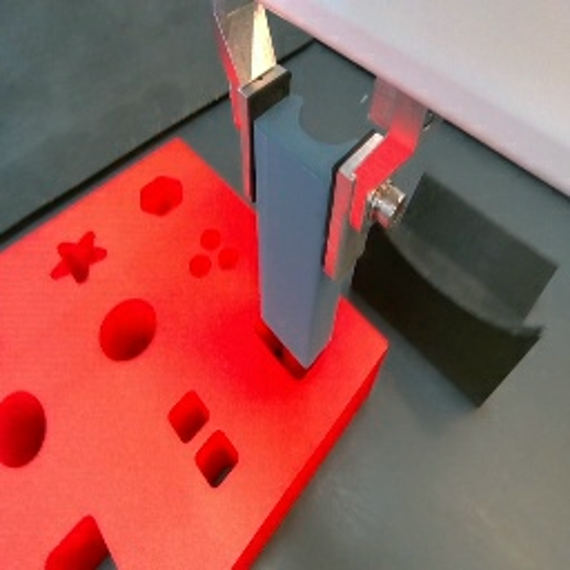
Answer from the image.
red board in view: yes
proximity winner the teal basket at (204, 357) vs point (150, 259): no teal basket in view
